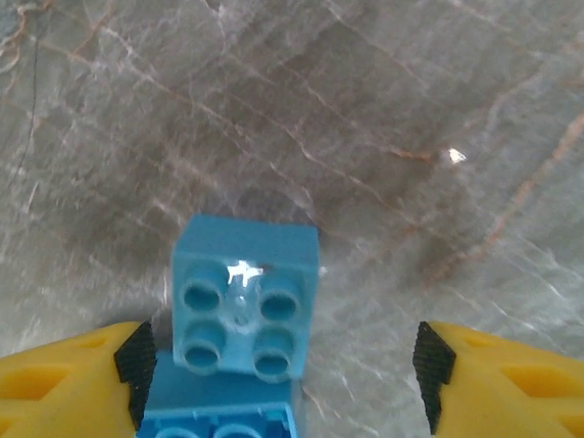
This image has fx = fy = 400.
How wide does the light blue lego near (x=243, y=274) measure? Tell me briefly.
Best guess: 1.2 in.
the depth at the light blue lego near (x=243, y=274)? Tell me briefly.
I'd say 3.4 in.
